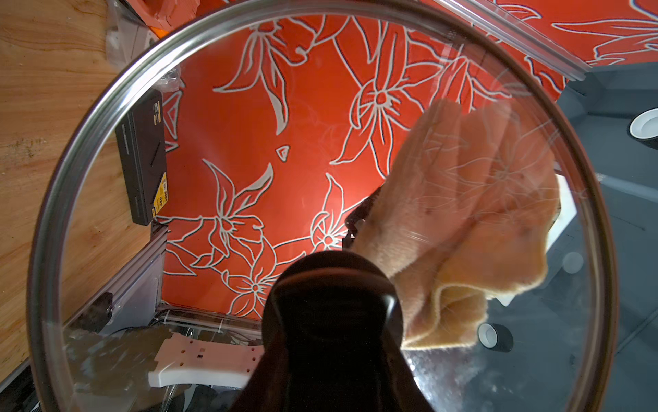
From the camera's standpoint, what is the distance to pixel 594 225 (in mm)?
120

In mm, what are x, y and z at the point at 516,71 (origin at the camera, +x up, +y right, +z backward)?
(61, 94, -117)

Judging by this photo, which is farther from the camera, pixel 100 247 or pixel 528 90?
pixel 100 247

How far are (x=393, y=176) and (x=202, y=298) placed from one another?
83.4cm

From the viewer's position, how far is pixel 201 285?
73.0 centimetres

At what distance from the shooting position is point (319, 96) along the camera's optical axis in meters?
0.568

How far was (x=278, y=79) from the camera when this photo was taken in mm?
547

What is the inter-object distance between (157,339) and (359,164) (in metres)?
0.563

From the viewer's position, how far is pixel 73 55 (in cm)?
27.0

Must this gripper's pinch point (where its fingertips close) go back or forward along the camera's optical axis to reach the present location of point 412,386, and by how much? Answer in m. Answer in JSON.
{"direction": "back", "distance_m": 0.029}

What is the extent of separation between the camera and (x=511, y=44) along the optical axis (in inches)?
22.19

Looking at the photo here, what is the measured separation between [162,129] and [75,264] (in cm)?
24.9

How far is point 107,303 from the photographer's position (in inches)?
17.73

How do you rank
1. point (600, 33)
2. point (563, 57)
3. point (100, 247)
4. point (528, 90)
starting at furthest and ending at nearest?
1. point (563, 57)
2. point (600, 33)
3. point (100, 247)
4. point (528, 90)

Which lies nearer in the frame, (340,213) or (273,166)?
(273,166)

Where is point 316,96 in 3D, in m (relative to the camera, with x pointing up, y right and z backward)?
(0.236, -0.041, -0.566)

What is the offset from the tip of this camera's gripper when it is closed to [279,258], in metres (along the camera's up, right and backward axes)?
(-0.123, -0.167, -0.626)

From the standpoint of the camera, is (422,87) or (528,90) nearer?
(528,90)

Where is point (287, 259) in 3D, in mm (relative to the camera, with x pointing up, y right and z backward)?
(-178, -143, -725)

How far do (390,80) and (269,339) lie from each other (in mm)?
607

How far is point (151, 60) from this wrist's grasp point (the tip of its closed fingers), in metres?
0.153

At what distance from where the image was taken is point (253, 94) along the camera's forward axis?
1.816 feet

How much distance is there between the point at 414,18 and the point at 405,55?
51.3 centimetres

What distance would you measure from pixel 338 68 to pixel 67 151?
0.532 m

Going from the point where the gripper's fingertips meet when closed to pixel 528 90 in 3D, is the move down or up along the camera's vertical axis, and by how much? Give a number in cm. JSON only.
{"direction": "up", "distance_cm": 10.3}

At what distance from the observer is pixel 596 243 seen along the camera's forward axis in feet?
0.399

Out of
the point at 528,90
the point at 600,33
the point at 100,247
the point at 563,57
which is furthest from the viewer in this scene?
the point at 563,57
